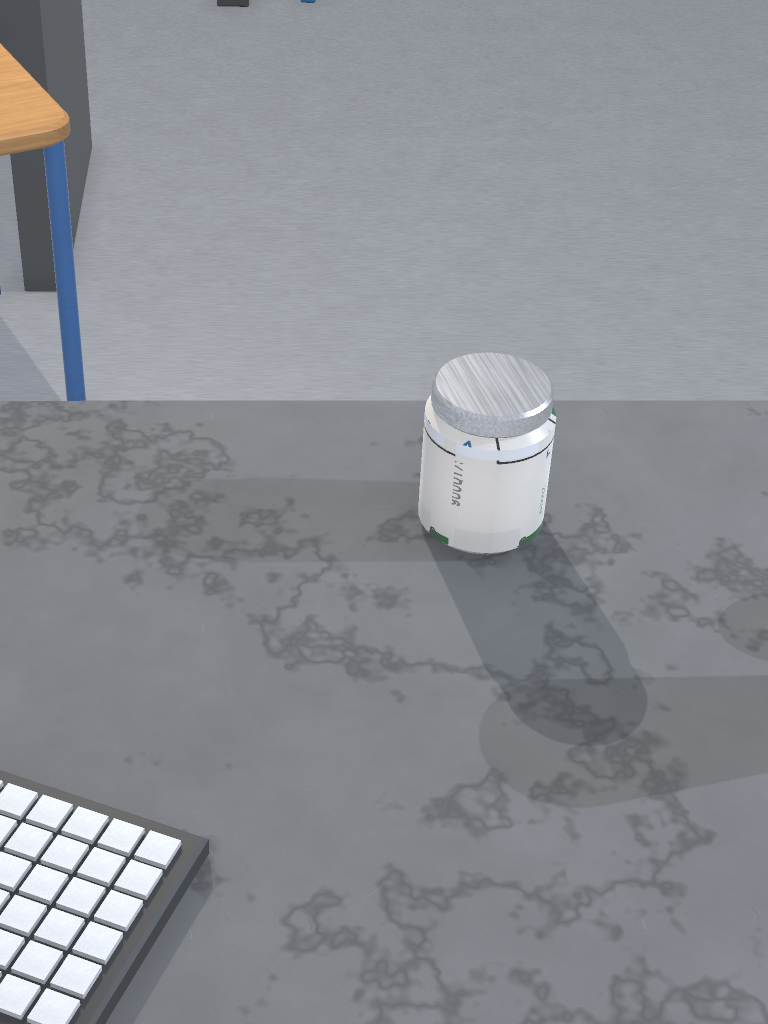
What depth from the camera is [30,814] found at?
0.768m

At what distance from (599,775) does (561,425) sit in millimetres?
312

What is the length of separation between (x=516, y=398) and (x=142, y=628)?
0.244 metres

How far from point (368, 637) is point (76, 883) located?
0.232m

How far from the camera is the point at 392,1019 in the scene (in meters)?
0.707

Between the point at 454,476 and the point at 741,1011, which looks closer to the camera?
the point at 741,1011

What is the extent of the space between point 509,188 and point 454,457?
2.224 metres

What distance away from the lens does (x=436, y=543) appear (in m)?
0.969

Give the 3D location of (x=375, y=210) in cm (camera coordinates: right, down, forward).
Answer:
(-1.5, -54.8, 296.7)

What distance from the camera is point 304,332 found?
8.605 ft

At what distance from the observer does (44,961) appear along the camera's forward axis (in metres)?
0.703

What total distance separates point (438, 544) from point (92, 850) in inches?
12.03

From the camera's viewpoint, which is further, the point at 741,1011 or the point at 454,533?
the point at 454,533

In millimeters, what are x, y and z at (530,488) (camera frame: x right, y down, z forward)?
(84, -13, 936)

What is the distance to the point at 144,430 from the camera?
1.049m

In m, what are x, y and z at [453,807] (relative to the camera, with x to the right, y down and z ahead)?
(0.034, 0.146, 0.805)

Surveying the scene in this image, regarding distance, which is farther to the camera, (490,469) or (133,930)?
(490,469)

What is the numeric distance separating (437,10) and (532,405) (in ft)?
10.038

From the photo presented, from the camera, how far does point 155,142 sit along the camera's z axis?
10.347 feet

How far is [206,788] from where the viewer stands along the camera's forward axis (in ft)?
2.651

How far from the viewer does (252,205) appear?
116.65 inches
